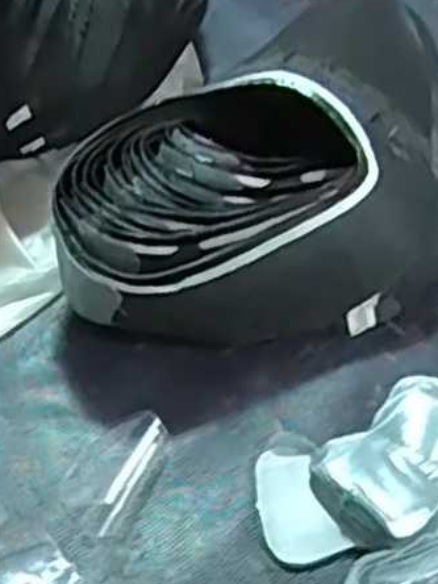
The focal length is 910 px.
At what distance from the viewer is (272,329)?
0.46m

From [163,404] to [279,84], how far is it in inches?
7.82

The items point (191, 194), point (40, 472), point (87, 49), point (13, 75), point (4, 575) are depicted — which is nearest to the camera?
point (4, 575)

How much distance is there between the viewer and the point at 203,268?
16.63 inches

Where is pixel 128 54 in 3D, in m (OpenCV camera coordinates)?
(-0.054, -0.139, 0.551)

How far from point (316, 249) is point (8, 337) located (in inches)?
6.31

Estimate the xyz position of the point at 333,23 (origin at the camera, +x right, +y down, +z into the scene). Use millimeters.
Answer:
(63, -148, 526)

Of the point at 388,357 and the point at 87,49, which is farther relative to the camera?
the point at 87,49

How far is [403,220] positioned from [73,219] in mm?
169

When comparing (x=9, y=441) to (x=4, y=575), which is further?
(x=9, y=441)

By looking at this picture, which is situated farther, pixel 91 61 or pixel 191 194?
pixel 91 61

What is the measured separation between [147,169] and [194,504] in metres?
0.16

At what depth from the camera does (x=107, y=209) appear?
431 millimetres

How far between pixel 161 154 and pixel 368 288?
0.12 metres

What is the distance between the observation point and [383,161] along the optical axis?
492 mm

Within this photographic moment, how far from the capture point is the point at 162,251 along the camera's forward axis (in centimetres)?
42.1

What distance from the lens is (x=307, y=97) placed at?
0.52 metres

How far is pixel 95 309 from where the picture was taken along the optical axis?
0.43m

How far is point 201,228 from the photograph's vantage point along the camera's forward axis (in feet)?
1.41

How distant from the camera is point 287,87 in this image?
522mm

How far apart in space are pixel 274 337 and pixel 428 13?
1.239 feet

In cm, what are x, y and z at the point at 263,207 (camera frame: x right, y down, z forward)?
(2.1, -4.0, 44.4)

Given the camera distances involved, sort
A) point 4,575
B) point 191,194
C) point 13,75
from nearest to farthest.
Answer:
point 4,575, point 191,194, point 13,75
